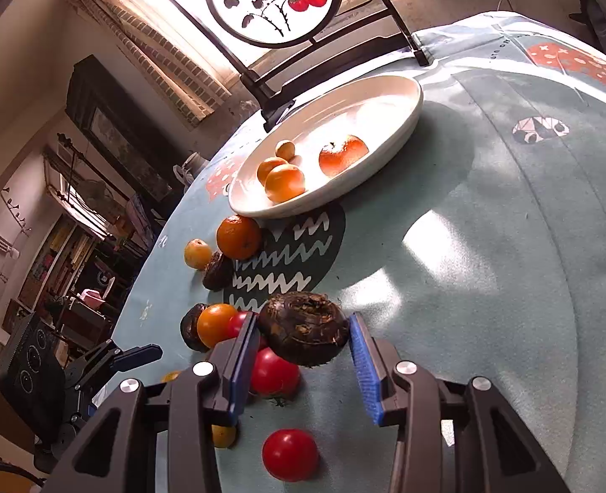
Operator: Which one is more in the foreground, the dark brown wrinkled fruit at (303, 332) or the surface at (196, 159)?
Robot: dark brown wrinkled fruit at (303, 332)
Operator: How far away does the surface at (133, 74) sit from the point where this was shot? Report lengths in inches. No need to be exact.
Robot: 43
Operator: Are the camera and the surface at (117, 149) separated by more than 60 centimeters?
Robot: yes
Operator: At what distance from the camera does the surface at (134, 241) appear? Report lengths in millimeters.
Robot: 2706
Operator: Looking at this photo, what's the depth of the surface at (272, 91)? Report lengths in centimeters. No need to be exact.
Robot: 55
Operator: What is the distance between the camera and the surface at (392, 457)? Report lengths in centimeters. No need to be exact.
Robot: 8
